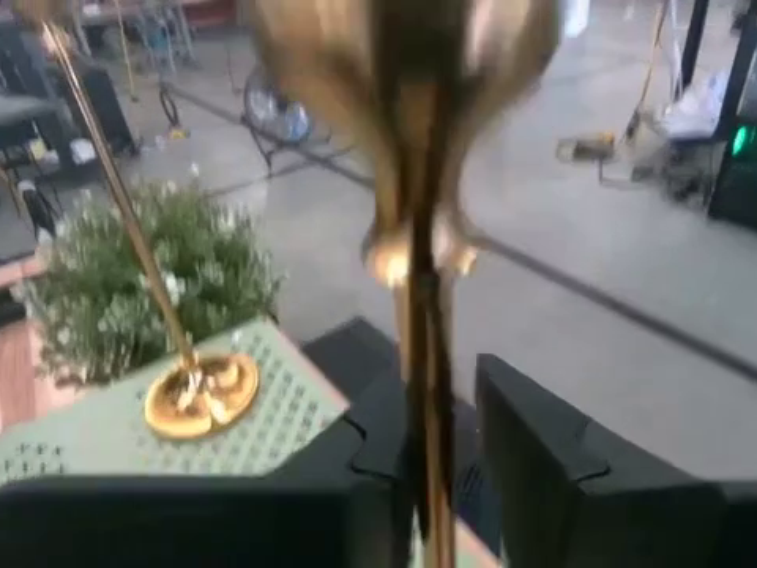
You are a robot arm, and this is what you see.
(1) The gripper needs to line up with the tall gold holder at (406, 68); what side-to-side move does that take in inches? Return JSON. Count left as positive.
Solution: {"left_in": 0.4}
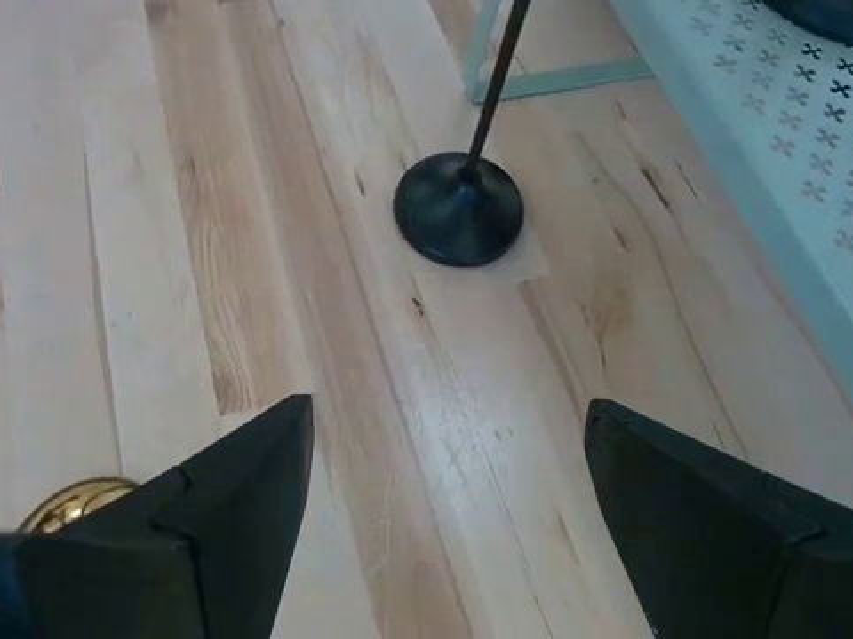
(2) The gripper needs to line up with the black holder at (457, 203); what side-to-side move does that take in inches? Return JSON. Positive means left.
Solution: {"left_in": -0.7}
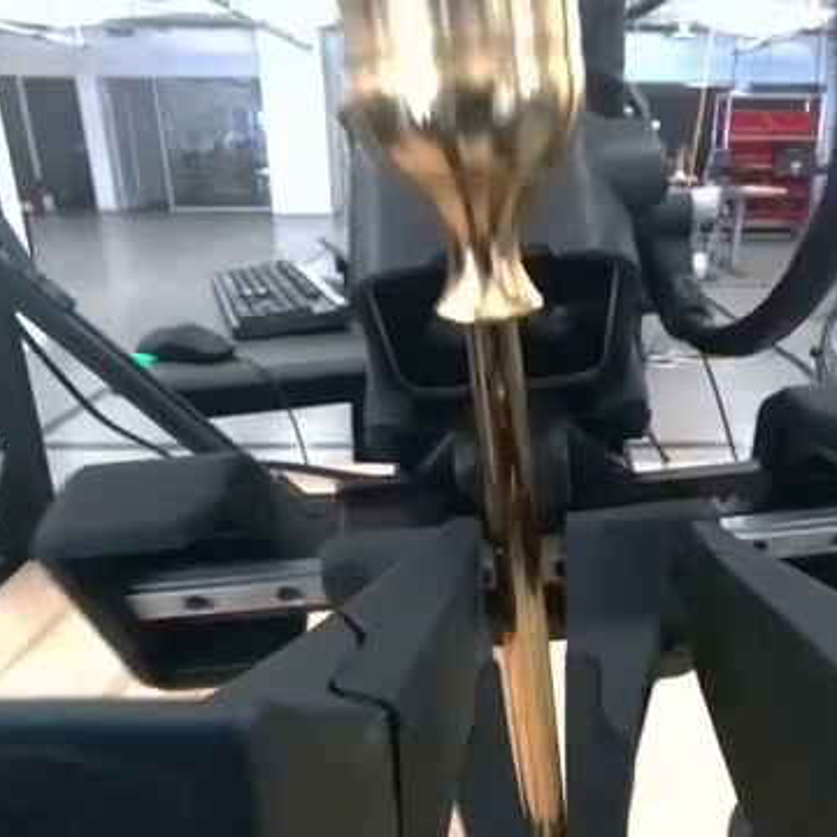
(3) The gripper needs to line up with the tall gold holder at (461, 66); what side-to-side move does that take in inches? Return JSON. Positive means left.
Solution: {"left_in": 0.6}
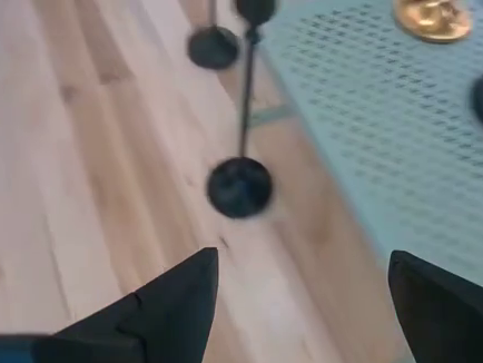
(4) The gripper needs to line up with the black holder at (212, 49); what side-to-side move does that take in inches? Return JSON. Positive means left.
Solution: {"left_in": 3.2}
